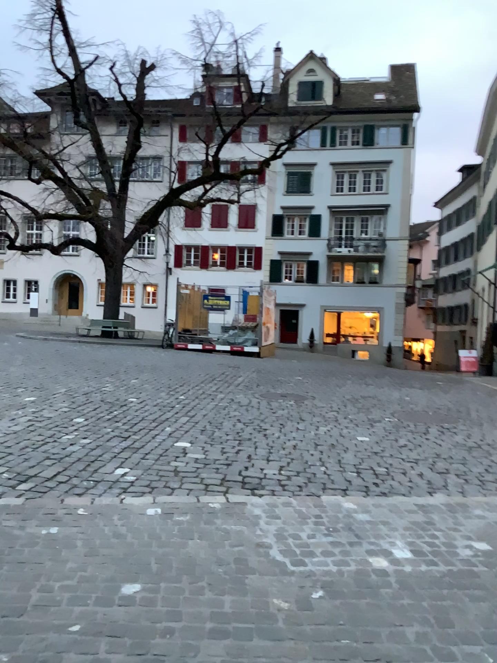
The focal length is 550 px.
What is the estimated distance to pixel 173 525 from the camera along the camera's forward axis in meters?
3.36

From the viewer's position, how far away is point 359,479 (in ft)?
14.8

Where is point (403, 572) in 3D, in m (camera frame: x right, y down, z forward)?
(0.84, 1.32, 2.91)

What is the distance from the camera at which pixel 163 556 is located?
9.54ft

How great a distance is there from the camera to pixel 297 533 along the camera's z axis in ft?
11.0

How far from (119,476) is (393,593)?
2.40 metres

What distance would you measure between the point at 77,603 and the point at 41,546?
0.69 metres

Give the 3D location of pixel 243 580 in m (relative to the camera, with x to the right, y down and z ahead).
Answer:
(-0.02, 1.26, 2.69)

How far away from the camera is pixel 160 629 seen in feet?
7.43

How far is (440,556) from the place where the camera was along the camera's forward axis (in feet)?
10.3

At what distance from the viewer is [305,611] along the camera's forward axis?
2465 millimetres

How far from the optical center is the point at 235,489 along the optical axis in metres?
4.18

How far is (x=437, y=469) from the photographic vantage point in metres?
4.84

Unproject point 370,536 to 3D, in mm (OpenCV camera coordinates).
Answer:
(760, 1311, 3375)
